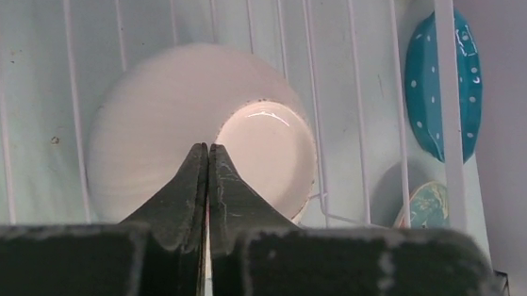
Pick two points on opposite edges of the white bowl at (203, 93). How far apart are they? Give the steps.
Physical span ≈ 9.1 cm
Edges: (91, 133), (311, 132)
Span in the image = √((311 - 91)² + (133 - 132)²) = 220 px
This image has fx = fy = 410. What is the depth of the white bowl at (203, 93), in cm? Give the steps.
Distance = focal length × physical span / span in the image = 410 × 9.1 / 220 = 17.0 cm
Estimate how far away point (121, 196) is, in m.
0.156
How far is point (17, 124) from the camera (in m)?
0.187
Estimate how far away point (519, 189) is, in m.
0.625
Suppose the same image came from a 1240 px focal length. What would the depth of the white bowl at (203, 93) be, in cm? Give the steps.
Distance = focal length × physical span / span in the image = 1240 × 9.1 / 220 = 51.3 cm
